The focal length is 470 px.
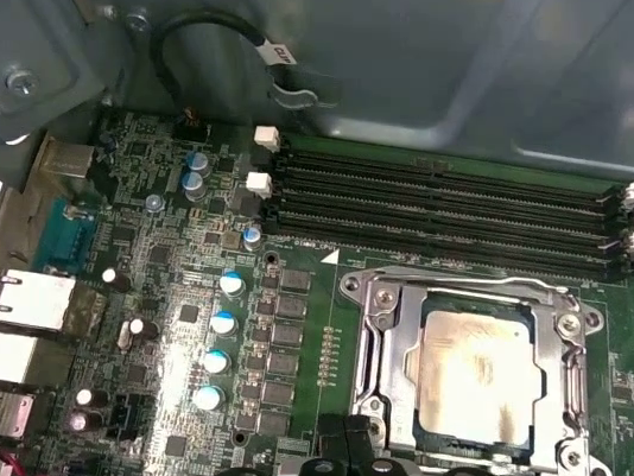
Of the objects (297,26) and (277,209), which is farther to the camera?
(277,209)

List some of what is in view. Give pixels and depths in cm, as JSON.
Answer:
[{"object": "motherboard", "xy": [185, 322], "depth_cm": 17.3}, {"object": "cpu cover", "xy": [392, 357], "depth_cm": 16.7}]

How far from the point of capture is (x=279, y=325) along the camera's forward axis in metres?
0.168

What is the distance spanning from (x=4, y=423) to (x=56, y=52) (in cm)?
11.4

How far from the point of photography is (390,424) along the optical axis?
0.526 ft

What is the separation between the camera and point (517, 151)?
0.645 feet

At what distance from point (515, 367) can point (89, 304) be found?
0.497 feet

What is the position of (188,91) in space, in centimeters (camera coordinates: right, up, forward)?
(-5.1, 5.8, 18.7)

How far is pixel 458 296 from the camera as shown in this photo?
7.04 inches

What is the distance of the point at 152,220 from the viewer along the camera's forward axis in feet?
0.611

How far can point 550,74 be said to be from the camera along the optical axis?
0.508ft

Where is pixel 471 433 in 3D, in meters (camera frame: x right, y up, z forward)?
(0.053, -0.067, 0.158)

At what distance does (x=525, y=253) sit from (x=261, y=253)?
0.104 meters

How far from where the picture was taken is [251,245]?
182 millimetres

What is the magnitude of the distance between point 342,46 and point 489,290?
0.105 metres

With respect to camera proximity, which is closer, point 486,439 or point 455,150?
point 486,439

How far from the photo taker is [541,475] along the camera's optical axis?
15.8cm

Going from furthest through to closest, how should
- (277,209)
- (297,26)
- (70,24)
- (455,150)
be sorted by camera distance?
(455,150)
(277,209)
(297,26)
(70,24)
